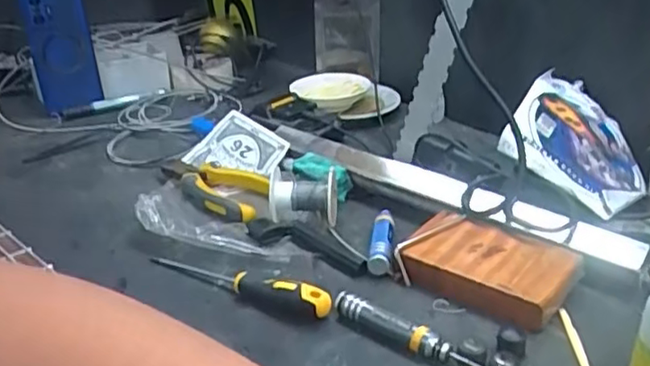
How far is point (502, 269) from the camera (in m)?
0.467
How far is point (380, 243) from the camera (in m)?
0.526
